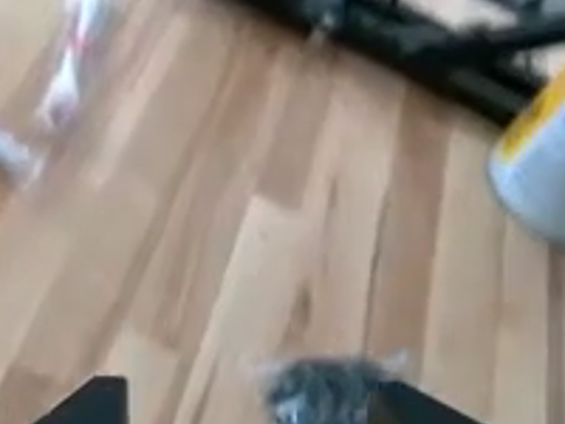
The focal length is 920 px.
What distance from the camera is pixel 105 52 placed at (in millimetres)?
625

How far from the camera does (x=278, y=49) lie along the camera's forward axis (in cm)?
71.7

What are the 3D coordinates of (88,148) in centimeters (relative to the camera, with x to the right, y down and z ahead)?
(-12.1, -3.9, 56.0)

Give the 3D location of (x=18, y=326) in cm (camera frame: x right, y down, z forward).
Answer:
(-13.6, 5.9, 45.6)

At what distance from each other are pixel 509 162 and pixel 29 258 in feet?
1.266

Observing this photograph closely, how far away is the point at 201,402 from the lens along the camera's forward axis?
47.7 cm

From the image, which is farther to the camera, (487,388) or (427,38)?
(427,38)

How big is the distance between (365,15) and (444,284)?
0.820ft

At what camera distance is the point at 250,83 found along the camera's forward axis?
67.4 cm

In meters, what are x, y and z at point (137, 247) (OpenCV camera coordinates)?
(-0.085, 0.021, 0.526)

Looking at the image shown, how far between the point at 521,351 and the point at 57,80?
348 millimetres

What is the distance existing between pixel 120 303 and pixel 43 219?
0.219 ft

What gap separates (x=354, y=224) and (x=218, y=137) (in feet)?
0.355

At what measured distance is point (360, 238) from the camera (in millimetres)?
617

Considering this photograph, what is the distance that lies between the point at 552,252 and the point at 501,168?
74 mm

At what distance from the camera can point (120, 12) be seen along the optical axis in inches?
26.05

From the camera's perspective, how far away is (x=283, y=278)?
563 millimetres

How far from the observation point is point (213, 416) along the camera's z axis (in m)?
0.475

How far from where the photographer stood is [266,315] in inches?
21.16

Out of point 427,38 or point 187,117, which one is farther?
point 427,38
